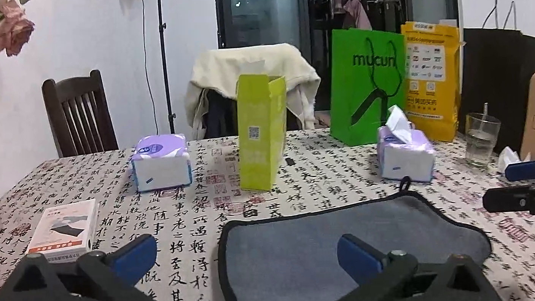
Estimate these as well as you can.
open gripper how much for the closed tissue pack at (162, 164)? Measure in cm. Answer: Around 10.0 cm
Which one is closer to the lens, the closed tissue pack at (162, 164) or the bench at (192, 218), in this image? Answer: The bench
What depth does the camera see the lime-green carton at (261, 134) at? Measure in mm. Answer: Around 424 mm
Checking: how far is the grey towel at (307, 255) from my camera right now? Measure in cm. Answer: Around 29.5 cm
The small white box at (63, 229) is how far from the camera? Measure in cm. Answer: Around 33.0 cm
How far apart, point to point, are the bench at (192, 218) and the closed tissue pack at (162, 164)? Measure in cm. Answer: Around 12.2 cm
